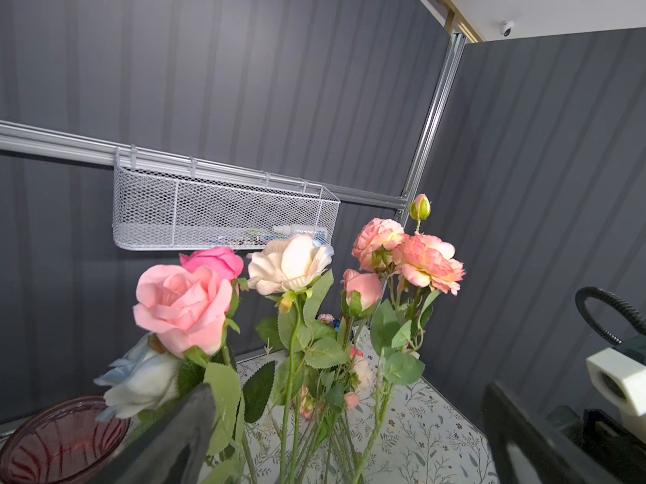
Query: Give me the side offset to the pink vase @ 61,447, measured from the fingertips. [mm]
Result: left 329 mm
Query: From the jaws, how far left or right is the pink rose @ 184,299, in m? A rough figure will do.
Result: left 0.10 m
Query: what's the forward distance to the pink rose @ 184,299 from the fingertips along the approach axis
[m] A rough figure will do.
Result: 0.08 m
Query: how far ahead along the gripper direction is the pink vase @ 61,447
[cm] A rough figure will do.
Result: 12 cm
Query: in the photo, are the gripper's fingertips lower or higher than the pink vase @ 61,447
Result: higher
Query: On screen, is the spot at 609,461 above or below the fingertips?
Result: below
